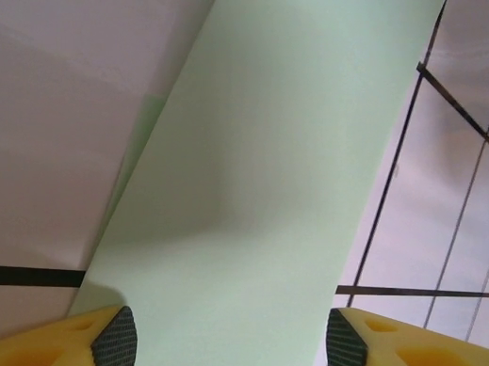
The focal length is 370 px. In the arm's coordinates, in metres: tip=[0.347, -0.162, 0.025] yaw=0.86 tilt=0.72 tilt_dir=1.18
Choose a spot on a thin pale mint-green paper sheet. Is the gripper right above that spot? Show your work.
Thin pale mint-green paper sheet: pixel (224, 246)
Spot straight below the gripper: (192, 297)
Offset right in the picture ≈ 0.012 m
Offset up in the picture ≈ 0.013 m
Picture right, in the arm's axes = (cos(yaw), sin(yaw)) = (cos(0.86), sin(0.86)) = (0.652, 0.758)
Picture up, in the arm's axes = (-sin(yaw), cos(yaw)) = (-0.758, 0.652)
Move = offset right × picture right + offset up × picture up = 0.012 × (0.652, 0.758) + 0.013 × (-0.758, 0.652) = (-0.002, 0.018) m
New position = tip + move = (0.347, -0.162) + (-0.002, 0.018) = (0.345, -0.144) m
Distance to move = √((-0.002)² + 0.018²) = 0.018 m
Lined up (within 0.02 m)? 0.018 < 0.02, so yes
